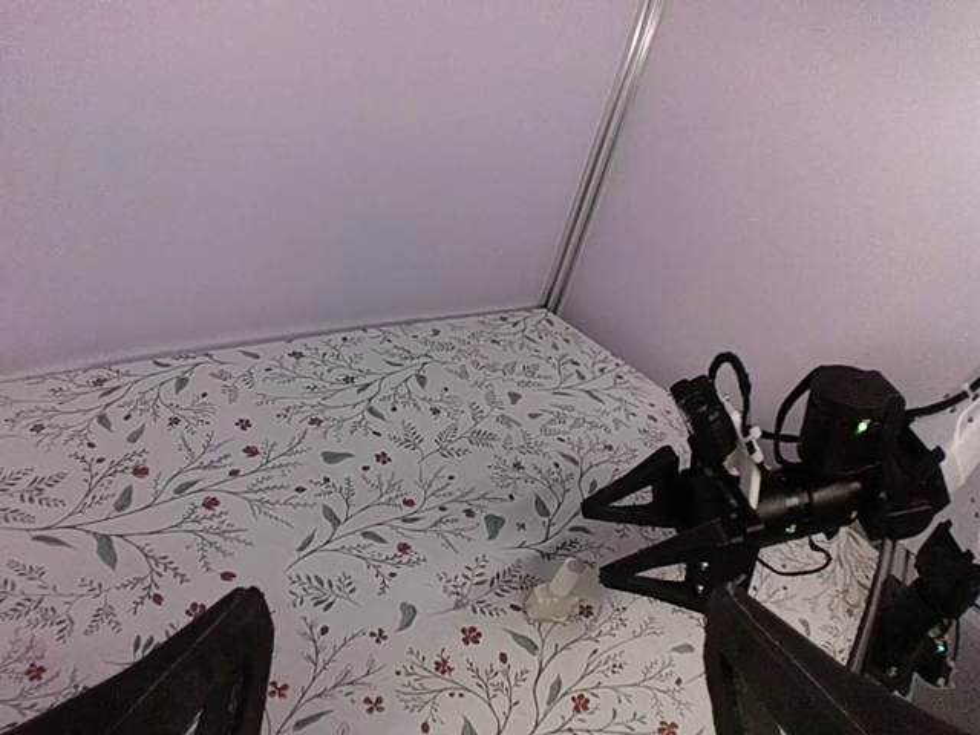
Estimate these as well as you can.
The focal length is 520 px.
**How far to the left or right of where the gripper is pointing is the white bottle cap at column 567, row 578?**
0.062 meters to the right

**What's the remaining forward stroke to the white bottle cap at column 567, row 578?**
approximately 0.204 meters

